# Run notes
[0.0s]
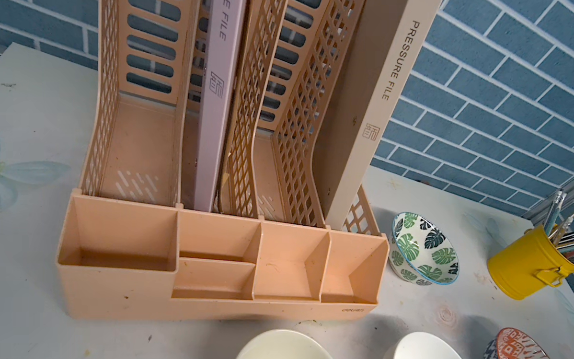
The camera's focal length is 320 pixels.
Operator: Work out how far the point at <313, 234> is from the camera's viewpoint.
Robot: 352mm from the camera.
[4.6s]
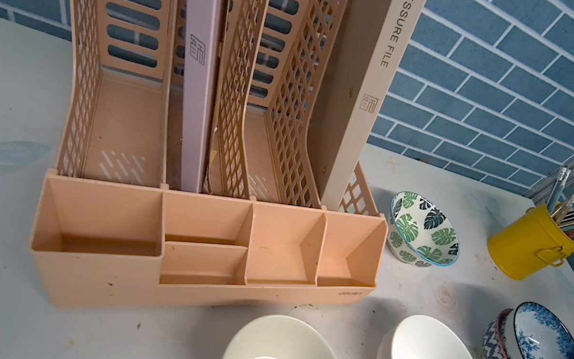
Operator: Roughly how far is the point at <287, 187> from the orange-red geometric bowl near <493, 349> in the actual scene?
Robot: Looks like 332mm.
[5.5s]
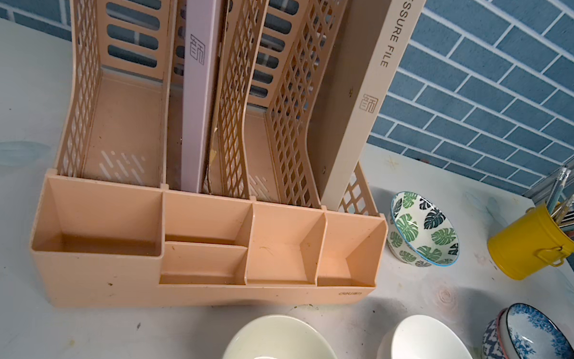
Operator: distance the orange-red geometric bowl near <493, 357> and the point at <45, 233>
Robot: Around 501mm.
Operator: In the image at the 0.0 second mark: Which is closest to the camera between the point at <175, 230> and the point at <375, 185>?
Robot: Pretty sure it's the point at <175, 230>.
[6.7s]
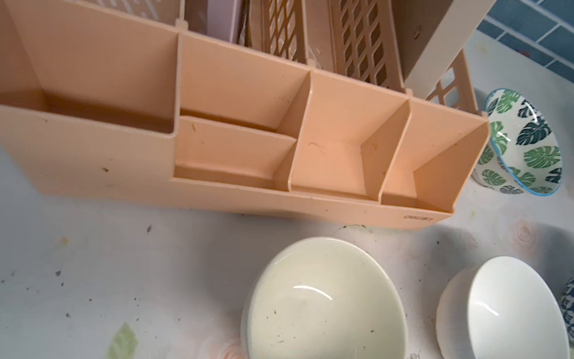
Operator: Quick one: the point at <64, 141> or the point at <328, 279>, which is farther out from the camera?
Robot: The point at <328, 279> is more distant.
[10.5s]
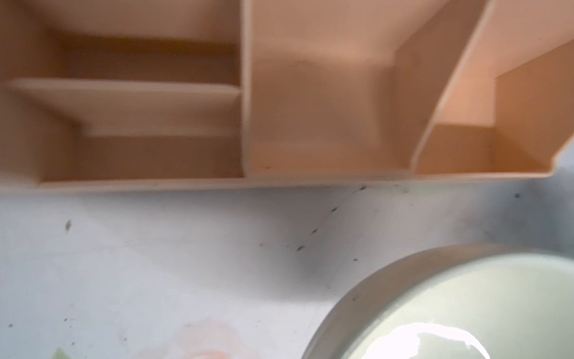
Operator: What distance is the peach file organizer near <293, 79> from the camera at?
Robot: Roughly 162mm from the viewpoint.
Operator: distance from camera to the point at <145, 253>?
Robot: Its depth is about 176mm.
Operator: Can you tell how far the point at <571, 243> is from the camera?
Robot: About 224mm from the camera.
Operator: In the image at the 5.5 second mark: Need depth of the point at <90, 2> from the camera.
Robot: Its depth is about 391mm.
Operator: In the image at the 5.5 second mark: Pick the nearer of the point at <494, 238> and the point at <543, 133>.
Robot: It looks like the point at <494, 238> is nearer.
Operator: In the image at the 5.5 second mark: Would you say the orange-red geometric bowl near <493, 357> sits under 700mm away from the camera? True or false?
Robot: true
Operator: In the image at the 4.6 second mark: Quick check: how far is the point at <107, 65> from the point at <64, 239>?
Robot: About 265mm apart.
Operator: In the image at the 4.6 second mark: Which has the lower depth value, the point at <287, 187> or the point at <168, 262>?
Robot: Should be the point at <168, 262>.
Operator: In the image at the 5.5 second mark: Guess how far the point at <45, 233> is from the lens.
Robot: Close to 243mm.
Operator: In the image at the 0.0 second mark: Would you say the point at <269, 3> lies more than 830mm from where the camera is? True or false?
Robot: false
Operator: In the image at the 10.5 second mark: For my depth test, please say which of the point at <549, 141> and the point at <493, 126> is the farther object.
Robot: It's the point at <493, 126>.
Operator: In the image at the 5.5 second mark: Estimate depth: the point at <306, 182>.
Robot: The camera is 384mm from the point at <306, 182>.
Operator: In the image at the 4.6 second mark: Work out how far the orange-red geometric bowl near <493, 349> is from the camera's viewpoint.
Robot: Approximately 379mm.
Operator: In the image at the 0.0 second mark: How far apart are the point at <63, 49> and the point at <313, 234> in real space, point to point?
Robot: It comes to 459mm.
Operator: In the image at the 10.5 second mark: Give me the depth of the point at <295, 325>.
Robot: It's 187mm away.
